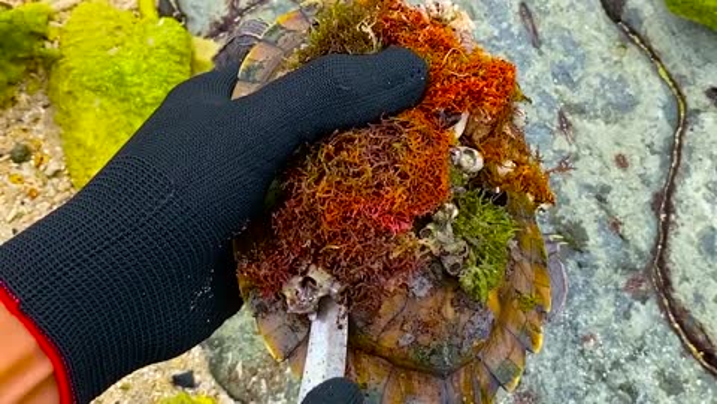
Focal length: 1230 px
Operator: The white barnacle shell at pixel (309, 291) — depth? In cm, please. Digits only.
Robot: 54.8
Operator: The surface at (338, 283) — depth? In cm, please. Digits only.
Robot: 54.4
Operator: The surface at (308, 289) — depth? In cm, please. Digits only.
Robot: 54.7
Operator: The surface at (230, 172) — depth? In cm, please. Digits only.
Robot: 55.9
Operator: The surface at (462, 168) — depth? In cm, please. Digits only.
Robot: 55.8
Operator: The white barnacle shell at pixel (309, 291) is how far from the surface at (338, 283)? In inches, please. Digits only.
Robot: 0.5
